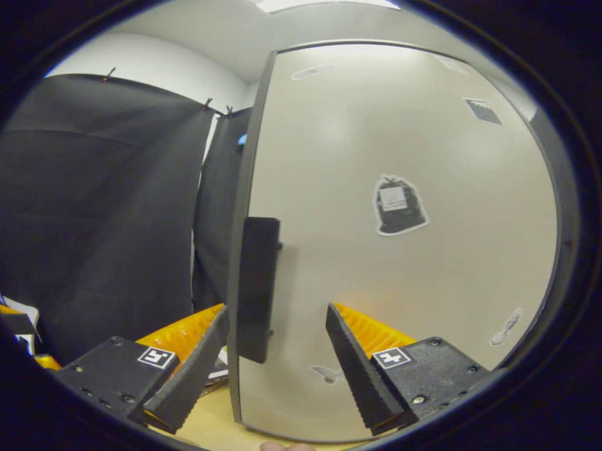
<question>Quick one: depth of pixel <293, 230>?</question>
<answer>173 mm</answer>
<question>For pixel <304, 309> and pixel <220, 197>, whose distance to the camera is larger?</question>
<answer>pixel <220, 197></answer>
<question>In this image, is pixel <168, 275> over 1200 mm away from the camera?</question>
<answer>nope</answer>
